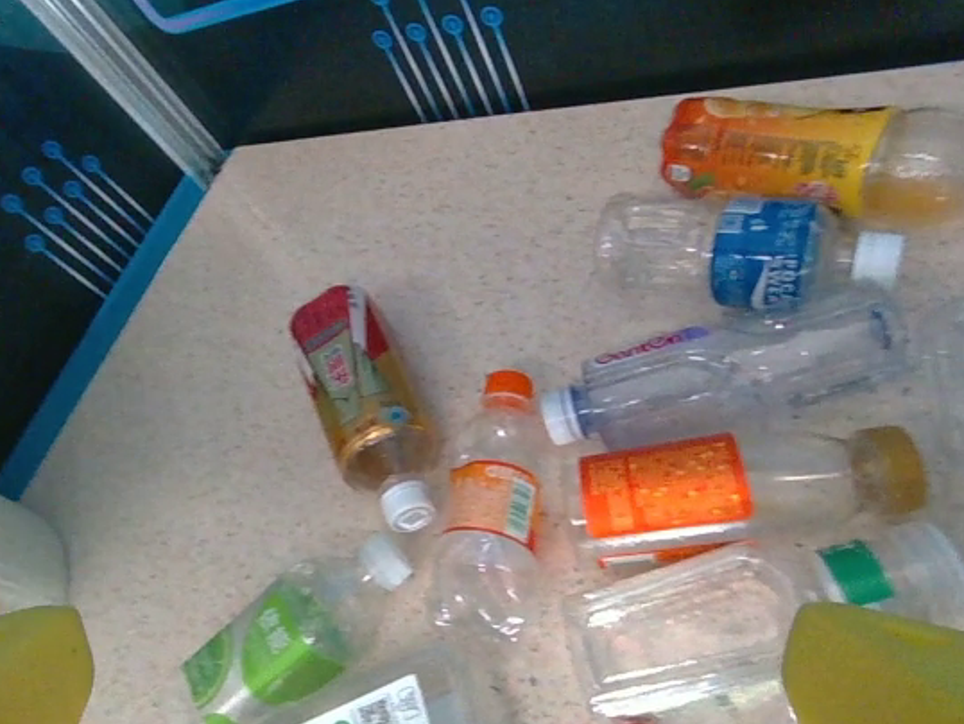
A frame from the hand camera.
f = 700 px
Drawing a vertical divider line midway between the blue-labelled bottle at (x=766, y=255) and the orange juice bottle at (x=378, y=430), which side of it is the blue-labelled bottle at (x=766, y=255) on, left or right?
=> Right.
If the blue-labelled bottle at (x=766, y=255) should be pushed toward the orange juice bottle at (x=378, y=430), do the fingers go on its left or right side in the camera image?
=> Right.
